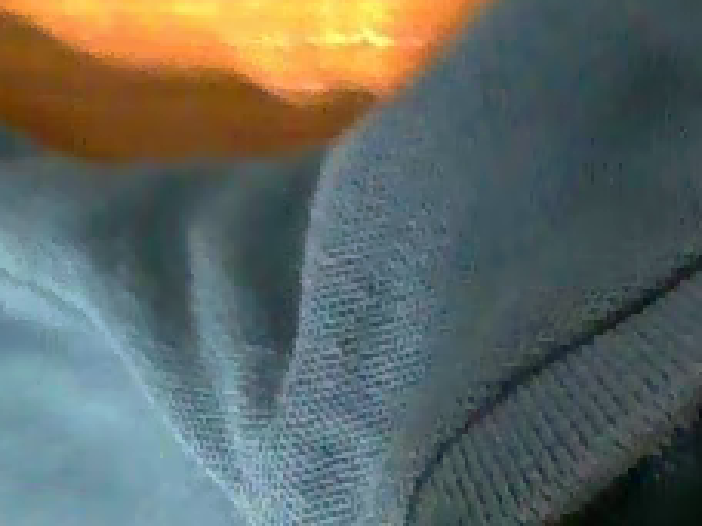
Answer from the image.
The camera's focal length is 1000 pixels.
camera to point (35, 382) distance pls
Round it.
approximately 19 cm
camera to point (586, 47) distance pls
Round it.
approximately 14 cm
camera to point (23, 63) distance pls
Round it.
approximately 18 cm
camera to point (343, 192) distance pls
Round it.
approximately 15 cm
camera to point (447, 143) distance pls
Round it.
approximately 14 cm
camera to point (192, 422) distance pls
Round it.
approximately 16 cm
